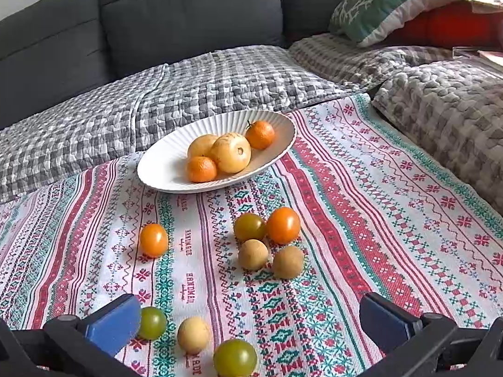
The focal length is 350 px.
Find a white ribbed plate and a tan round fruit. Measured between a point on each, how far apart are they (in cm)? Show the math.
White ribbed plate: pixel (161, 170), depth ~ 45.5 cm
Tan round fruit: pixel (230, 151), depth ~ 41.7 cm
Difference in the image plane ~ 9.8 cm
Depth difference = 45.5 - 41.7 = 3.8 cm
Straight-line distance = sqrt(difference in the image plane**2 + depth difference**2) = sqrt(9.8**2 + 3.8**2) = 10.5 cm
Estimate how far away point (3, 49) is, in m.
0.927
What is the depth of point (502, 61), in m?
0.410
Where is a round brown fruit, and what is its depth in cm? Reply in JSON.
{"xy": [202, 145], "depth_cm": 44.1}
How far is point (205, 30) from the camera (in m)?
0.922
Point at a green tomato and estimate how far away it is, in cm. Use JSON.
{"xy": [235, 358], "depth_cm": 21.3}
